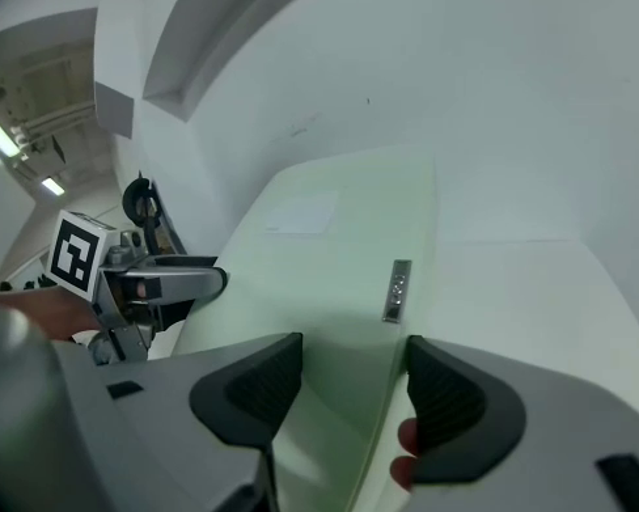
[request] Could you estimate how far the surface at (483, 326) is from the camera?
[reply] about 6.8 inches
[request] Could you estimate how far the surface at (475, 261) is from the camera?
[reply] about 10.0 inches
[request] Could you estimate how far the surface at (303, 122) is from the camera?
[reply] about 14.7 inches
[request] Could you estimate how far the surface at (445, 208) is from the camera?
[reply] about 11.6 inches
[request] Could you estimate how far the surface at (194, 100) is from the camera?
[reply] about 22.3 inches
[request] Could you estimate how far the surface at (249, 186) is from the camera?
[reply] about 23.6 inches
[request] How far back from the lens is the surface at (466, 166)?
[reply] about 9.3 inches
